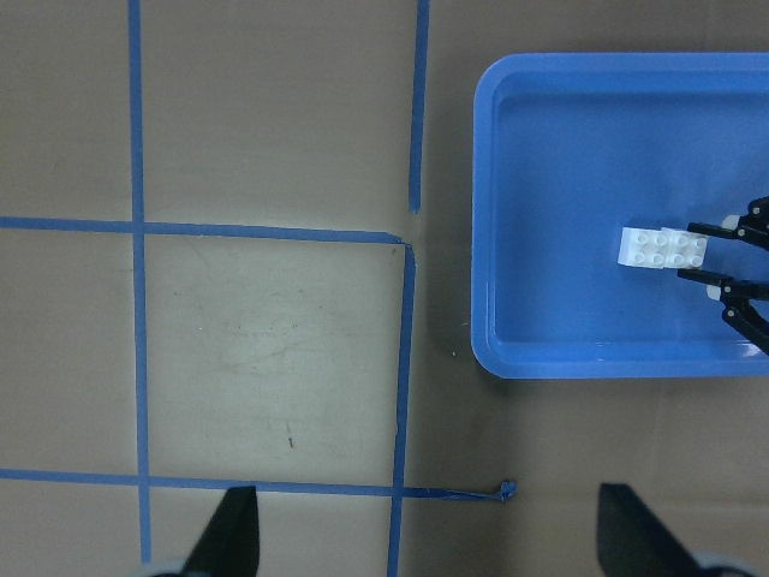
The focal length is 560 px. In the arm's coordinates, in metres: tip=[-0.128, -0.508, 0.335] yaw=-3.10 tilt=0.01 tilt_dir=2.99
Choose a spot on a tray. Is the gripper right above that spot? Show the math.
Tray: pixel (596, 144)
Going straight down, the gripper lands at: (401, 311)
Gap right in the image ~ 0.171 m
Gap up in the image ~ 0.141 m
Image right, in the arm's axes = (cos(yaw), sin(yaw)) = (cos(-3.10), sin(-3.10)) = (-0.999, -0.042)
Image up, in the arm's axes = (-sin(yaw), cos(yaw)) = (0.042, -0.999)
Move = gap right * image right + gap up * image up = 0.171 * (-0.999, -0.042) + 0.141 * (0.042, -0.999) = (-0.165, -0.148) m
Goal = tip + move = (-0.128, -0.508) + (-0.165, -0.148) = (-0.293, -0.656) m
Length of the move = sqrt((-0.165)**2 + (-0.148)**2) = 0.222 m
Lined up (within 0.02 m)? 0.222 >= 0.02, so no
